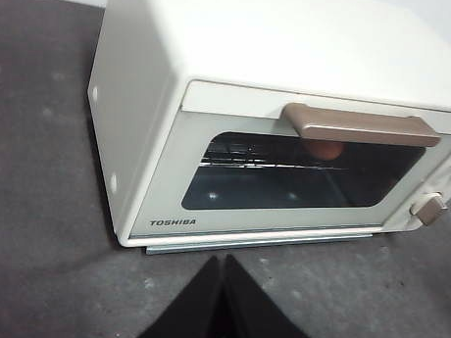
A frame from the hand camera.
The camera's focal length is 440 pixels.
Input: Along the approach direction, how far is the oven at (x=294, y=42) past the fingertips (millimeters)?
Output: Roughly 246 mm.
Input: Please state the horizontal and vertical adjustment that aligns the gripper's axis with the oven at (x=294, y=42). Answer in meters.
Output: It's 0.054 m to the right and 0.036 m up in the gripper's frame.
